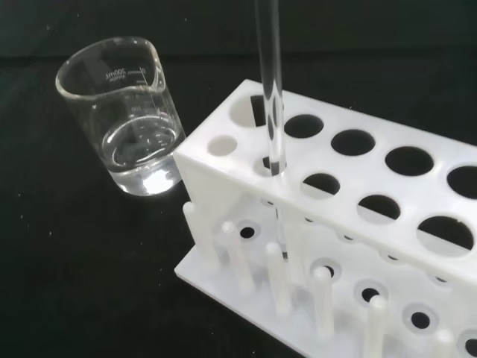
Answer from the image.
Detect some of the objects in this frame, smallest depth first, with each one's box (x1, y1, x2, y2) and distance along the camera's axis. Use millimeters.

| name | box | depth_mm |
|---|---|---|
| white test tube rack | [174, 81, 477, 358] | 280 |
| glass beaker | [56, 37, 185, 196] | 341 |

